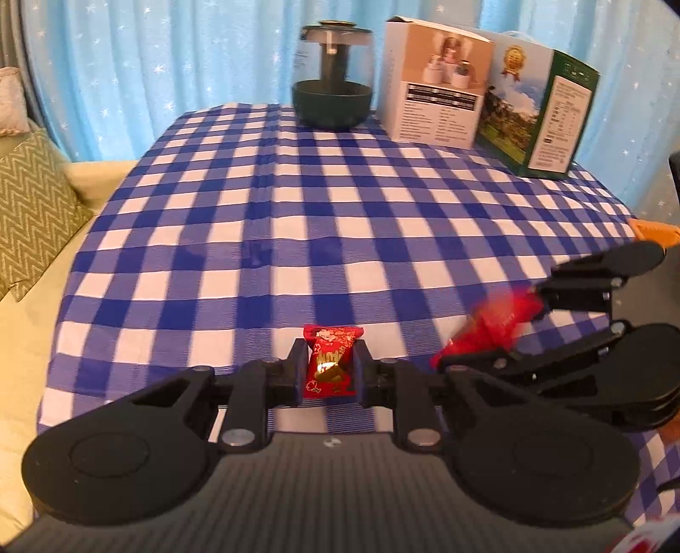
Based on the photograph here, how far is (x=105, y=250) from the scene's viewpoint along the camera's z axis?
0.237 metres

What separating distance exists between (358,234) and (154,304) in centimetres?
17.5

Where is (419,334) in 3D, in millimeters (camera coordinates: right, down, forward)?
(59, 45, 206)

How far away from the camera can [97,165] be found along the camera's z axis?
742 millimetres

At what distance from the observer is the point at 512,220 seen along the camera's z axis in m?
0.310

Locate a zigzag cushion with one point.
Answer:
(30, 203)

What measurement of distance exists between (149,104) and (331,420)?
93.9cm

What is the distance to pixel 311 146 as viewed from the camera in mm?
398

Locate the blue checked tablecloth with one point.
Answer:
(340, 212)

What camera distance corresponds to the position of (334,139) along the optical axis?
420mm

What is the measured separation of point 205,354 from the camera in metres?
0.184

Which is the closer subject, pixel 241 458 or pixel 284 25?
pixel 241 458

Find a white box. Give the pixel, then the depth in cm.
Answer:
(438, 84), 37.3 cm

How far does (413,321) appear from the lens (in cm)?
21.4

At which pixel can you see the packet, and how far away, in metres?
[488, 323], 0.154 metres

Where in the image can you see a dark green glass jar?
(332,80)

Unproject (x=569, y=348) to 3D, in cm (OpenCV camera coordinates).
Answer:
(10.8, 3.6, 11.1)

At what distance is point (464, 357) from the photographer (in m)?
0.156

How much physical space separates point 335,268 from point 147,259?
0.515ft

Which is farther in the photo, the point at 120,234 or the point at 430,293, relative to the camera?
the point at 120,234

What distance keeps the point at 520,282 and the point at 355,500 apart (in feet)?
0.865

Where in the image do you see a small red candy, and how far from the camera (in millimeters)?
[332, 339], 154 millimeters

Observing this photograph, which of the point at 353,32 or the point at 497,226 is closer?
the point at 497,226
